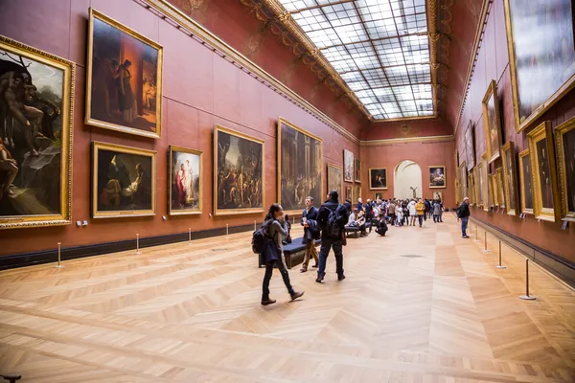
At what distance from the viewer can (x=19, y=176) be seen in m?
7.96

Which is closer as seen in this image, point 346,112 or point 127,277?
point 127,277

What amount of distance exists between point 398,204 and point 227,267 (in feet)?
53.0

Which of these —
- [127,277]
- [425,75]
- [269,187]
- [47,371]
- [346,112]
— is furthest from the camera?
[346,112]

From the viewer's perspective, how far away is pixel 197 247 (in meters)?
11.8

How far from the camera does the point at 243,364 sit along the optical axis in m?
3.37

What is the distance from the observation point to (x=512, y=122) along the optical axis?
9008 millimetres

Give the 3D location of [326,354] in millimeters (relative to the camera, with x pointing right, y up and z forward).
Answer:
(360, -1514, 3566)

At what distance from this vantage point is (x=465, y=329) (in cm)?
418

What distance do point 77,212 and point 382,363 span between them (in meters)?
8.45

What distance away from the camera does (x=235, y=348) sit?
12.3 ft

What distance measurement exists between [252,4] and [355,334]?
14.7 meters

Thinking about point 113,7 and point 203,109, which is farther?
point 203,109

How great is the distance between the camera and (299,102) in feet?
74.8

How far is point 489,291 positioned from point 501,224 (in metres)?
6.47

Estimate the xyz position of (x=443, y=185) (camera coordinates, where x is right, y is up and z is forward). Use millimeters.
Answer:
(14135, 565, 34938)

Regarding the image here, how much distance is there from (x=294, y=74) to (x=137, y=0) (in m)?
11.5

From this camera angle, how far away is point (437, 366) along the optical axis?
327 cm

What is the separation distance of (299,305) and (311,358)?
1.79 m

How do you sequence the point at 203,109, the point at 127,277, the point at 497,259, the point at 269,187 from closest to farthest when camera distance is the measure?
the point at 127,277
the point at 497,259
the point at 203,109
the point at 269,187

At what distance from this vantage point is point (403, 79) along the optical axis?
2616cm

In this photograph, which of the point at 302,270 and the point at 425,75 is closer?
the point at 302,270

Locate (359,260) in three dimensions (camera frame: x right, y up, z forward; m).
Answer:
(1.72, -1.66, 9.17)
